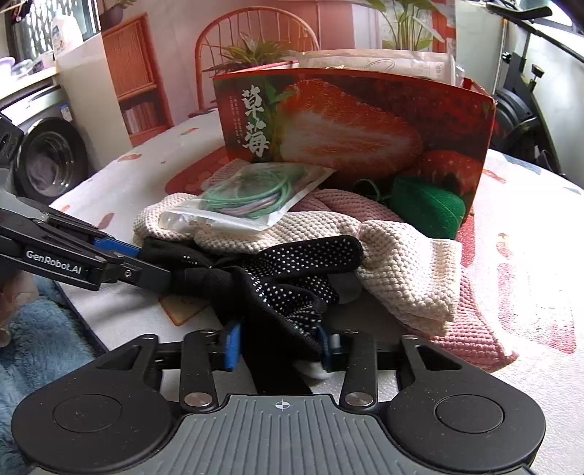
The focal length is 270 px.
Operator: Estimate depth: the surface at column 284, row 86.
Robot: 241mm
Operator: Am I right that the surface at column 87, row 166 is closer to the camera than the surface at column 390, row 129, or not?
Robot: no
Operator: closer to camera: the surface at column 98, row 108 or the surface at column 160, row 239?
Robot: the surface at column 160, row 239
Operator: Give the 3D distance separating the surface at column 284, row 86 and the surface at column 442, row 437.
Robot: 293mm
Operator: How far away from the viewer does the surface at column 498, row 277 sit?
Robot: 176mm
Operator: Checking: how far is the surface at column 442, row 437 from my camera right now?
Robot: 39mm
